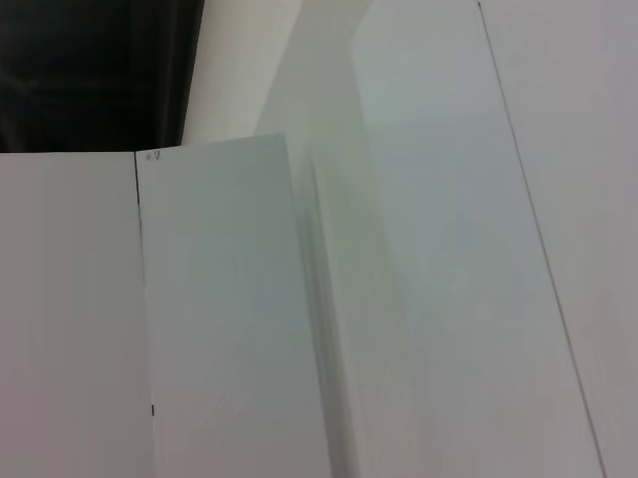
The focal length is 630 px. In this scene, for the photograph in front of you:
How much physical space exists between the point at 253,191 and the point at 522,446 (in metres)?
0.966

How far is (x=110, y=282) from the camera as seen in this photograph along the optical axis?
148.4 centimetres

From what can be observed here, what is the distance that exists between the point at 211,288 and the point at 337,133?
1.584 ft

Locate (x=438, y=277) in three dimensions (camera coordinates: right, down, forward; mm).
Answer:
(165, 53, 878)

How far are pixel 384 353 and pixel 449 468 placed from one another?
0.245 m

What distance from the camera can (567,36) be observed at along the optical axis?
0.617m

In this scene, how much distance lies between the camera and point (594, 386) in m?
0.607

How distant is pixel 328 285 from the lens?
4.468 ft

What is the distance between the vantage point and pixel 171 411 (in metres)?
1.411

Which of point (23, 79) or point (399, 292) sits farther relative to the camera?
point (23, 79)

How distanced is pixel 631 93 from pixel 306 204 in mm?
982

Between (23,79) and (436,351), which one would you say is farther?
(23,79)

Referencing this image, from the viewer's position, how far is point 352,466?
128.1cm

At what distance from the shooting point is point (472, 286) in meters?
0.797

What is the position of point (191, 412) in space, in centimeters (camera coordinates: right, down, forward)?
(-28.0, 38.2, 140.7)

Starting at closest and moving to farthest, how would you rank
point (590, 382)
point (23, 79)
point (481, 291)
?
point (590, 382), point (481, 291), point (23, 79)

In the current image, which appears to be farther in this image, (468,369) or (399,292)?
(399,292)

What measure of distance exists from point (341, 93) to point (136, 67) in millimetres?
3616

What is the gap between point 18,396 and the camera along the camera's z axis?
1.379m

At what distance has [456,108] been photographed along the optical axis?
2.653 feet

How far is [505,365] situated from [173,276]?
0.936m

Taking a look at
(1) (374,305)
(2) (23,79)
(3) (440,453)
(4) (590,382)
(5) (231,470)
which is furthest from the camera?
(2) (23,79)

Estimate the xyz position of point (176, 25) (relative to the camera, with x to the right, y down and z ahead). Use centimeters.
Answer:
(-74.8, -112.6, 338.4)
